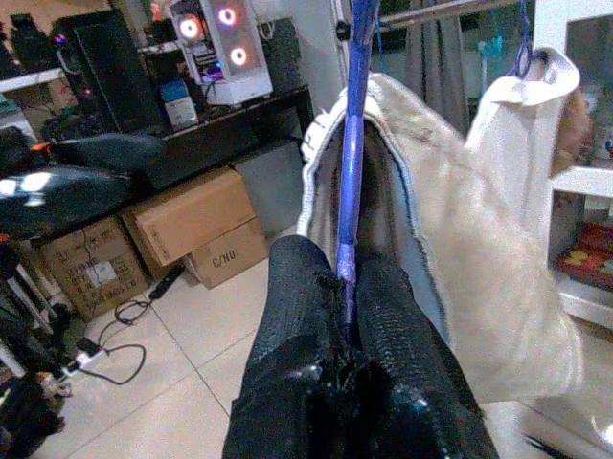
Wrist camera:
What's the range from the camera to the point at (x=341, y=227)?

about 96 mm

Which of the point at (x=571, y=423) and the point at (x=54, y=402) is at the greater distance from the camera?

the point at (x=54, y=402)

how far away is the point at (x=124, y=422) from the camera in this shot

about 1059 mm

Which sits further from the lens, the point at (x=466, y=389) or the point at (x=151, y=403)?

the point at (x=151, y=403)

Measure the point at (x=124, y=422) to the point at (x=466, y=389), straight line.

about 1237 mm

